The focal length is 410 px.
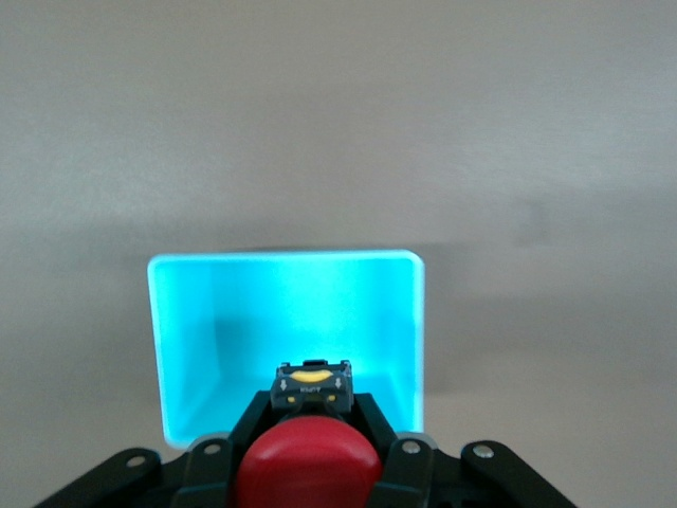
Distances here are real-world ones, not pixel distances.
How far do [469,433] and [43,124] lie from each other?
0.362 metres

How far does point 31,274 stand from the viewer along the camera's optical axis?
28.3 cm

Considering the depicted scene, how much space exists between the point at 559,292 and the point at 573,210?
5.7cm

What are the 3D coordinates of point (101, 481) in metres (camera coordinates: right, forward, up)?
(-0.060, 0.101, -0.055)

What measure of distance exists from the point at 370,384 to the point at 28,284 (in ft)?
0.816

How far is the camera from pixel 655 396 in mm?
292

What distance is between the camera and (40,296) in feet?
0.936

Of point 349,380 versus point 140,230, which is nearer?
point 349,380

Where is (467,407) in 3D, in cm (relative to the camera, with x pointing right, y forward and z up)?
(9.0, 29.4, -10.8)

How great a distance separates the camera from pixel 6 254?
11.07 inches

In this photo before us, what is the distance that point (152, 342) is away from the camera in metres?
0.289

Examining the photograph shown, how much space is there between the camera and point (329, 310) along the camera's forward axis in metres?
0.284

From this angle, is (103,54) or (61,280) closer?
(103,54)

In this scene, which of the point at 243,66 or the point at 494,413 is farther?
the point at 494,413

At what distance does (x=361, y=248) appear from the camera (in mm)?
278

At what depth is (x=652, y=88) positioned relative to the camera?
0.859 feet

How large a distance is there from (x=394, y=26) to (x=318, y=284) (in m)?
0.173
